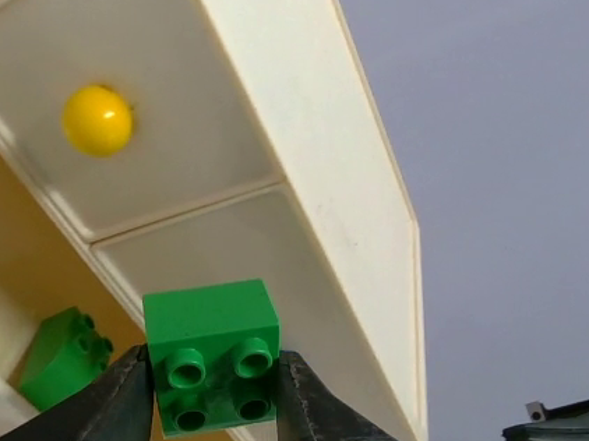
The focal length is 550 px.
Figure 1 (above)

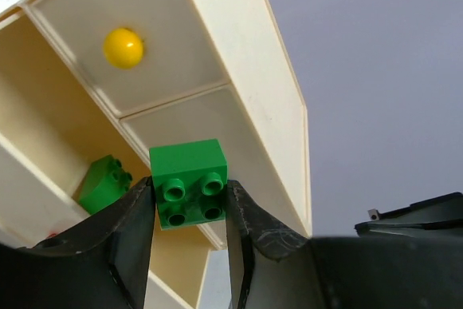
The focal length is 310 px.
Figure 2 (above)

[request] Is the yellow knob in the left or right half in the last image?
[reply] Left
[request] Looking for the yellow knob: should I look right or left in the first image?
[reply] Left
